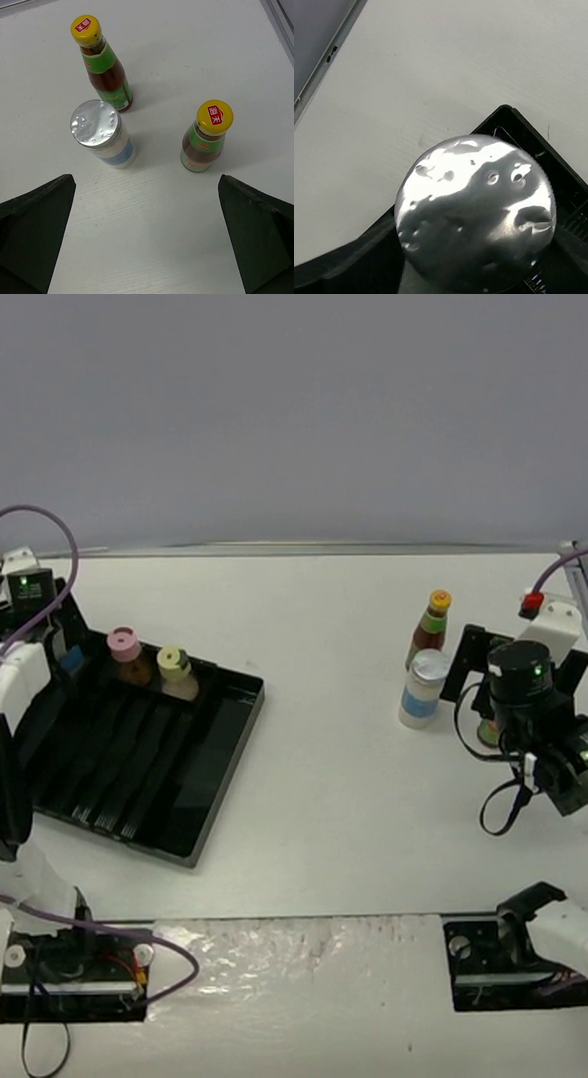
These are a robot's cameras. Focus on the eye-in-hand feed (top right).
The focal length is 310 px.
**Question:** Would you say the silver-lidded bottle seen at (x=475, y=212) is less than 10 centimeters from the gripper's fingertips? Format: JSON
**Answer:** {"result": true}

